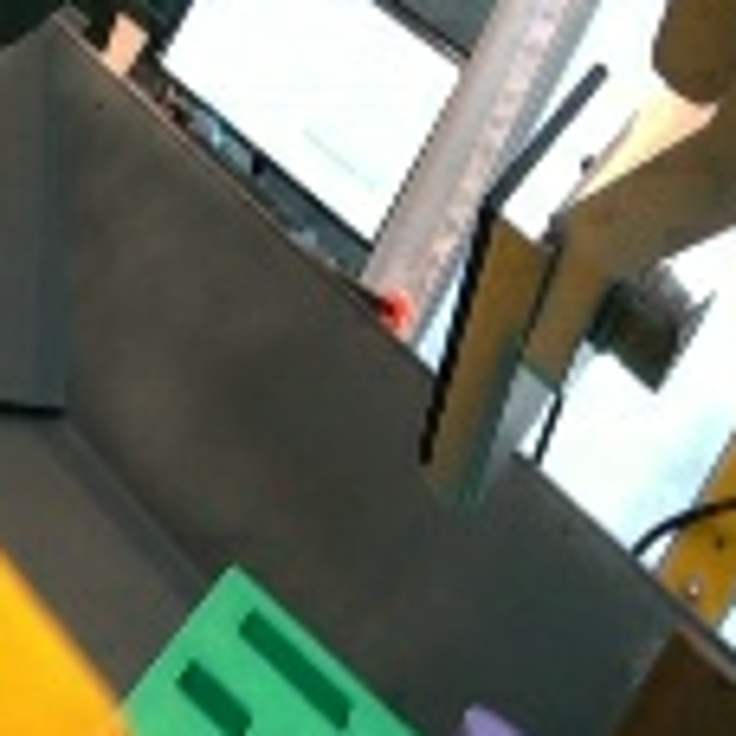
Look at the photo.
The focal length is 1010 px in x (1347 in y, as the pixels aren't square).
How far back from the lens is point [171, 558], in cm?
56.3 cm.

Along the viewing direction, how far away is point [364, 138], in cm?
247.1 cm.

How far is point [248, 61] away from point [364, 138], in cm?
33.9 cm.

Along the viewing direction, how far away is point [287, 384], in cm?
58.5 cm.

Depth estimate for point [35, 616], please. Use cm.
15.6 cm.

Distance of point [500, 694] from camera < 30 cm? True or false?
False.

